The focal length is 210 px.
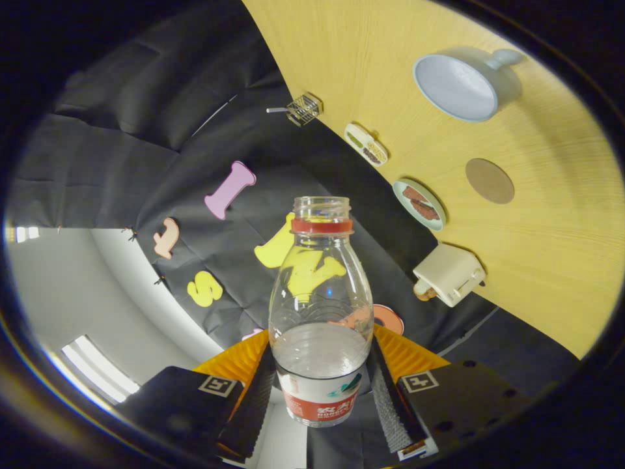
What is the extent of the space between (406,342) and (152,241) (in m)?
1.482

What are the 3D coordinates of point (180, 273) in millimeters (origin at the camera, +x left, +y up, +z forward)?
(794, -260, 1078)

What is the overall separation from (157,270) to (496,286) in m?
1.734

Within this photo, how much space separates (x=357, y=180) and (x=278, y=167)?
1.089ft

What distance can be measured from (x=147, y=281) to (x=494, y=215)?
1956 mm

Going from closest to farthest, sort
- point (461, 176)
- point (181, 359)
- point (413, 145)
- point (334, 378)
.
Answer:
point (334, 378) → point (461, 176) → point (413, 145) → point (181, 359)

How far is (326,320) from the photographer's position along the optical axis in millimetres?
91

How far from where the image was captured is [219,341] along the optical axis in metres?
1.097

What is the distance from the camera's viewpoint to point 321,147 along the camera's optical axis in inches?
31.30

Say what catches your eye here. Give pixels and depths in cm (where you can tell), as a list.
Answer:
- tabletop [553, 260]
- uncapped bottle [321, 306]: 9.2 cm

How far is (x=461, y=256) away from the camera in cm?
47.5

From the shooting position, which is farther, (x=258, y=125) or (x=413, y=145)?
(x=258, y=125)

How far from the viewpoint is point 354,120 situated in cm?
52.2

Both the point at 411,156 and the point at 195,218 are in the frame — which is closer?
the point at 411,156

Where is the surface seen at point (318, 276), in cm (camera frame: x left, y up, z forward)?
(-0.2, -2.2, 9.5)

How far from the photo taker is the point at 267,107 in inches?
32.16

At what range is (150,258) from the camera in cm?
113.8

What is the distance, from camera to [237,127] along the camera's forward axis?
0.857m
